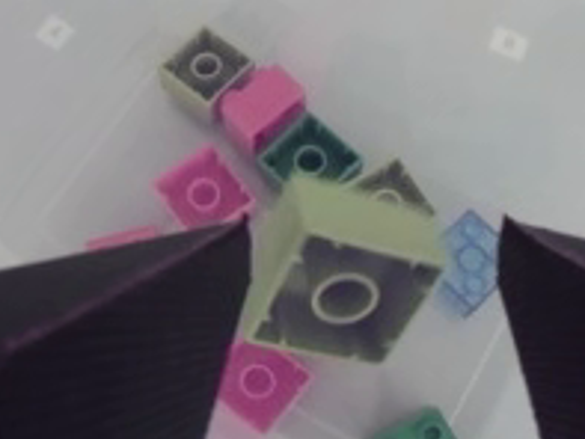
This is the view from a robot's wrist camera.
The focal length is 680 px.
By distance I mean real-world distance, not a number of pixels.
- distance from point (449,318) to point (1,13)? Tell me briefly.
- Somewhere around 10.8 in.
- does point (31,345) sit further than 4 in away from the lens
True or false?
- false
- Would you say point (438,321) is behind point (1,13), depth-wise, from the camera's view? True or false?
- false
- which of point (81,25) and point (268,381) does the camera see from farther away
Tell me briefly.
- I think point (81,25).
